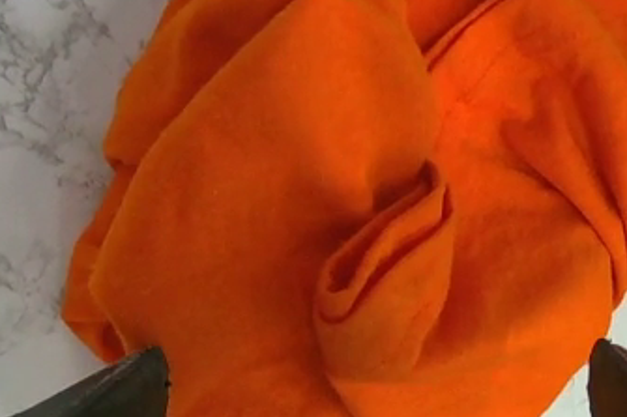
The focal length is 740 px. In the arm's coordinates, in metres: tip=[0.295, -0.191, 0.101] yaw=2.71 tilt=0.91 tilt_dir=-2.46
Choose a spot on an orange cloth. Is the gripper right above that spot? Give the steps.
Orange cloth: at (412, 135)
Where the gripper would land: (331, 349)
Gap right in the image ≈ 0.032 m
Gap up in the image ≈ 0.051 m
Image right, in the arm's axes = (cos(yaw), sin(yaw)) = (cos(2.71), sin(2.71)) = (-0.908, 0.418)
Image up, in the arm's axes = (-sin(yaw), cos(yaw)) = (-0.418, -0.908)
Move = gap right × image right + gap up × image up = 0.032 × (-0.908, 0.418) + 0.051 × (-0.418, -0.908) = (-0.050, -0.033) m
Target = tip + move = (0.295, -0.191) + (-0.050, -0.033) = (0.245, -0.224) m
Distance to move = √((-0.050)² + (-0.033)²) = 0.060 m
Lined up (within 0.02 m)? 0.060 ≥ 0.02, so no
